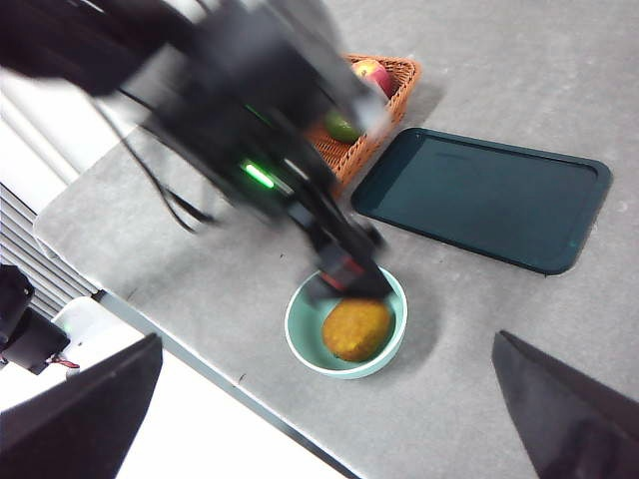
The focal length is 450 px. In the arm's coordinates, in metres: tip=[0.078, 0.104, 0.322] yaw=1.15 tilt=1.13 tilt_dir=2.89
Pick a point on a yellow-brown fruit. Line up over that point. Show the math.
Yellow-brown fruit: pixel (354, 330)
Spot straight below the gripper: below the picture
Error right in the picture: about -0.058 m
Error up in the picture: about 0.158 m
Picture right, in the arm's axes = (cos(yaw), sin(yaw)) = (cos(1.15), sin(1.15)) = (0.408, 0.913)
Picture up, in the arm's axes = (-sin(yaw), cos(yaw)) = (-0.913, 0.408)
Move = error right * picture right + error up * picture up = -0.058 * (0.408, 0.913) + 0.158 * (-0.913, 0.408) = (-0.168, 0.012) m
Goal = tip + move = (0.078, 0.104) + (-0.168, 0.012) = (-0.090, 0.116) m
Length of the move = sqrt((-0.168)^2 + 0.012^2) = 0.168 m
Already lined up (within 0.02 m)? 0.168 >= 0.02, so no
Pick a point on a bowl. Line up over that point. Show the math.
Bowl: pixel (301, 340)
Spot straight below the gripper: below the picture
Error right in the picture: about -0.111 m
Error up in the picture: about 0.156 m
Picture right, in the arm's axes = (cos(yaw), sin(yaw)) = (cos(1.15), sin(1.15)) = (0.408, 0.913)
Picture up, in the arm's axes = (-sin(yaw), cos(yaw)) = (-0.913, 0.408)
Move = error right * picture right + error up * picture up = -0.111 * (0.408, 0.913) + 0.156 * (-0.913, 0.408) = (-0.188, -0.038) m
Goal = tip + move = (0.078, 0.104) + (-0.188, -0.038) = (-0.110, 0.066) m
Length of the move = sqrt((-0.188)^2 + (-0.038)^2) = 0.192 m
Already lined up (within 0.02 m)? 0.192 >= 0.02, so no
